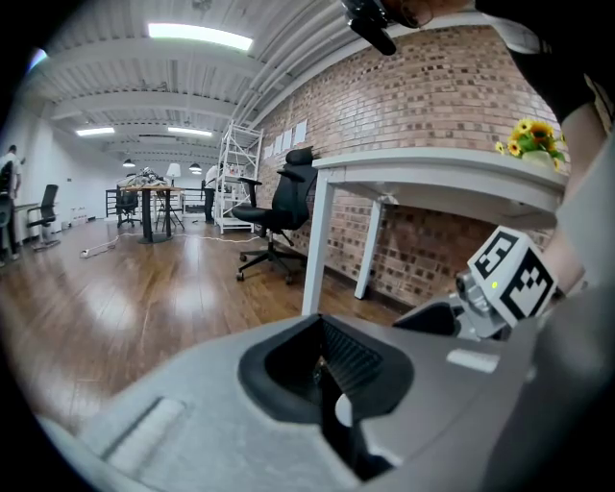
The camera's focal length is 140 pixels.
how far between the spot at pixel (329, 285) and the spot at pixel (247, 223)
Measure in mm.
Answer:
2116
What is the distance between the camera and the spot at pixel (273, 157), in mm?
Answer:
1891
The spot at pixel (427, 291) — depth, in mm?
Answer:
687
What's the camera's distance to the spot at pixel (377, 220), in mm?
Answer:
851
Compute the depth of the spot at pixel (179, 215) in camera coordinates. Measure in mm.
Answer:
2855
Is the spot at pixel (329, 285) more than 1800 millimeters from where the picture was taken? Return a boolean.
Answer:
False
Guess how far the spot at pixel (247, 223) is from the lens. Measure in mm.
Answer:
2540
